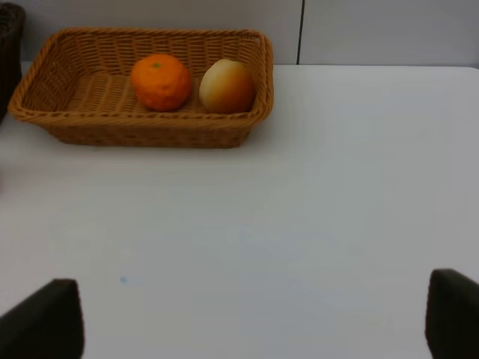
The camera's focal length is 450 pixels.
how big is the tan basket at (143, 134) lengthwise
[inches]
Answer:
Somewhere around 11.9in.
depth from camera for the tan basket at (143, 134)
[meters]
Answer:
0.528m.
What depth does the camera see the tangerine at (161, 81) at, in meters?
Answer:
The depth is 0.556m.
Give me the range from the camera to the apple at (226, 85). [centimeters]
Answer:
That's 52.5cm.
